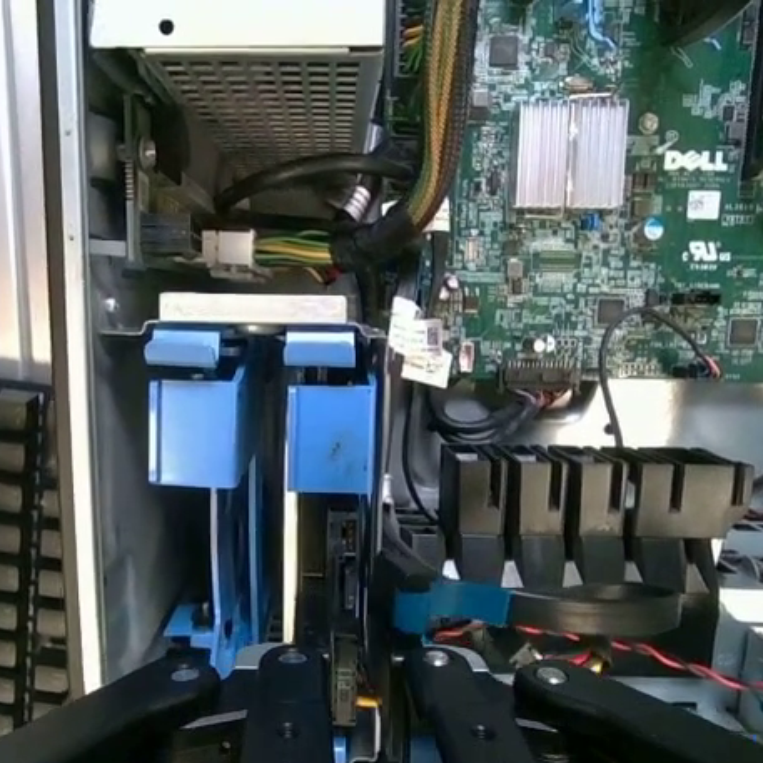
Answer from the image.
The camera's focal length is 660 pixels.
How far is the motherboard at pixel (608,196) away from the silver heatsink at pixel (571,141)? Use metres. My estimate is 0.027 m.
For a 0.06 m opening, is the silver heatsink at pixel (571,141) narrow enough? Yep.
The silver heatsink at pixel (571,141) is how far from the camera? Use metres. The silver heatsink at pixel (571,141) sits about 0.267 m away.
